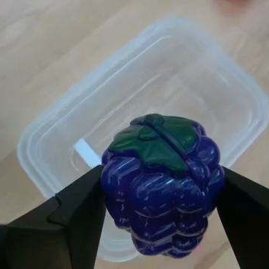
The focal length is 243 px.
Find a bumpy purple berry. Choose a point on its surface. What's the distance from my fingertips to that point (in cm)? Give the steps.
Where the fingertips would meet: at (164, 179), depth ≈ 11.0 cm
Bumpy purple berry: at (162, 190), depth ≈ 7.2 cm
Forward = object depth − fingertip depth = 7.2 − 11.0 = -3.8 cm
Right of the fingertips ≈ -0.4 cm
Down from the fingertips ≈ -0.3 cm
Straight-line distance = √(forward² + right² + down²) = √((-3.8)² + (-0.4)² + (-0.3)²) = 3.8 cm
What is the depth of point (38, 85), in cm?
23.8
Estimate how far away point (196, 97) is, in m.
0.24
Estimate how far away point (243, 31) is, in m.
0.26
